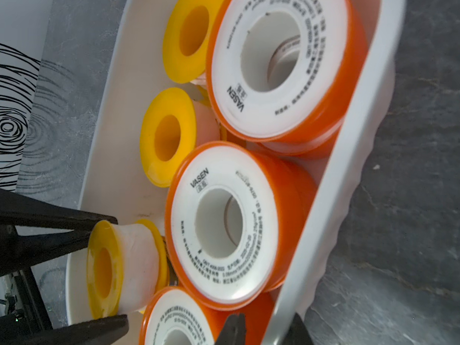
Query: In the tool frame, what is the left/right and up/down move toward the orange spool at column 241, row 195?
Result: left: 1.0 centimeters, up: 3.3 centimeters
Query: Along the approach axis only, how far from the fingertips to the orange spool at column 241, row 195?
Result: 3.4 centimeters
